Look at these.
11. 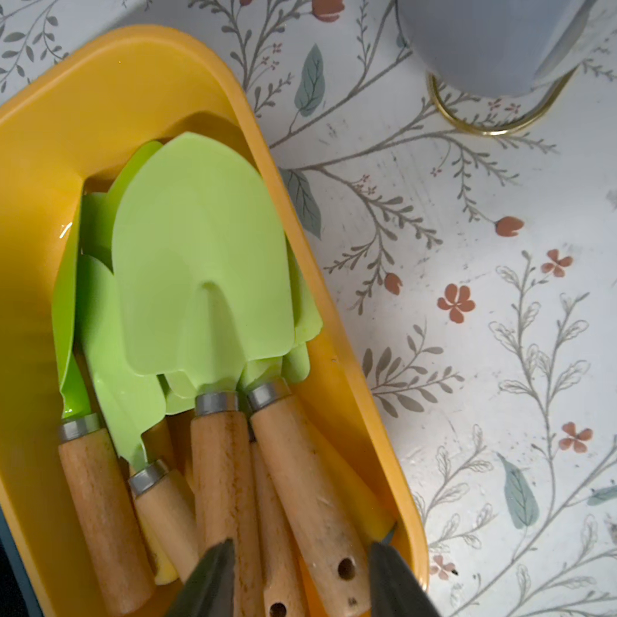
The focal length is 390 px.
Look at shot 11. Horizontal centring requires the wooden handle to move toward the right.
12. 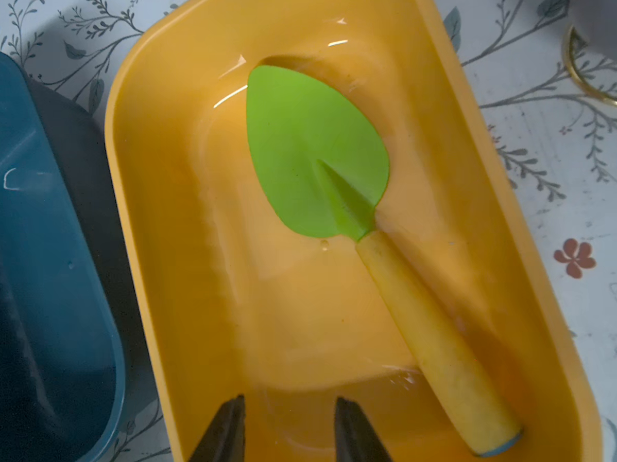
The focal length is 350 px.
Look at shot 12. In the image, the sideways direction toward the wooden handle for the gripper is right.
